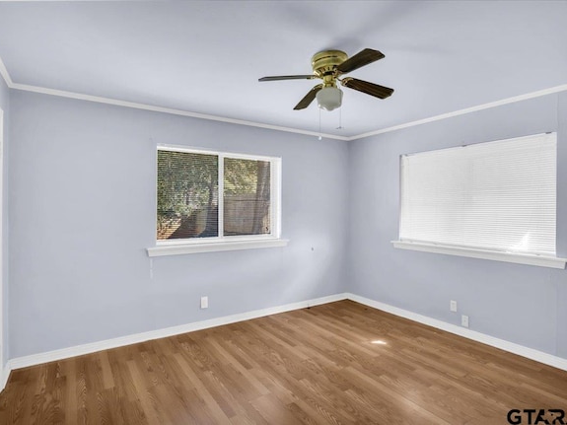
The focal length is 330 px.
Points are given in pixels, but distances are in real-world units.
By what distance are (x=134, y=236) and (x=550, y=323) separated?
407 centimetres

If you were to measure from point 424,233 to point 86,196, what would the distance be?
12.6ft

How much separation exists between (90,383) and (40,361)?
0.71 m

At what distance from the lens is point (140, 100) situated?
3.30m

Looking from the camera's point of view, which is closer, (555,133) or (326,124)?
(555,133)

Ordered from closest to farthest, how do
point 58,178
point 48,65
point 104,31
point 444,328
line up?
point 104,31, point 48,65, point 58,178, point 444,328

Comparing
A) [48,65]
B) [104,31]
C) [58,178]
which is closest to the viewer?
[104,31]

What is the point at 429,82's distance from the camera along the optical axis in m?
2.89

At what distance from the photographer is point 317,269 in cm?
490

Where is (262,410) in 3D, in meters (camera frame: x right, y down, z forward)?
(-0.15, 1.41, 2.37)

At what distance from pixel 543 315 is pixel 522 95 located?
2.05m

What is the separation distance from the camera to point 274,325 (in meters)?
4.02

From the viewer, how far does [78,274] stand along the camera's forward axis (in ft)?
10.3

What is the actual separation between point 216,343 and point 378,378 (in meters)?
1.63

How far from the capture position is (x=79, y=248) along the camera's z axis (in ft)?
10.3

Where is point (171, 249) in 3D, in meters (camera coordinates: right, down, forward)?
(-1.22, 0.41, 3.60)

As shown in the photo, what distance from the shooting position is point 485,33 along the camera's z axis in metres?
2.11

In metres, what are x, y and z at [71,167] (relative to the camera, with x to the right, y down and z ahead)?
(-2.01, -0.43, 3.11)

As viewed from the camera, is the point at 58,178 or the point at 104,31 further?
the point at 58,178

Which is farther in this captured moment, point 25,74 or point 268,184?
point 268,184

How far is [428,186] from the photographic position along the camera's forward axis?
164 inches

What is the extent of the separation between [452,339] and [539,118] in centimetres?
235

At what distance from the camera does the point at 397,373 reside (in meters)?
2.92
